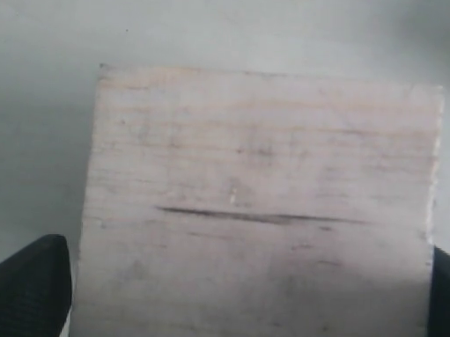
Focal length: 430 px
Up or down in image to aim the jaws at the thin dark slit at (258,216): up
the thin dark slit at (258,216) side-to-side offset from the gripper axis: right by 0.7 centimeters
